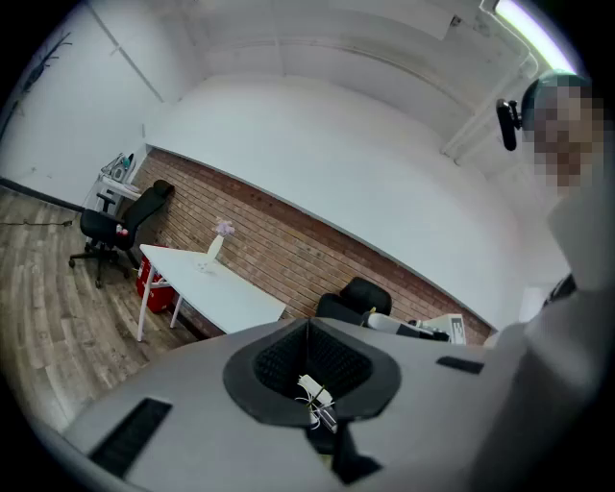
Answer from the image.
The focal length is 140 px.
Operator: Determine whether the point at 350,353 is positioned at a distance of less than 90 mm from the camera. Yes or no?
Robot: Yes
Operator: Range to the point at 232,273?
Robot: About 1065 mm
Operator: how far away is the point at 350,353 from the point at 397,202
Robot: About 1210 mm
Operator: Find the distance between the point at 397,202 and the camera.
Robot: About 986 mm
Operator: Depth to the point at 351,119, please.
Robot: About 1095 mm
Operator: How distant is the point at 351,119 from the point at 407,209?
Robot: About 999 mm
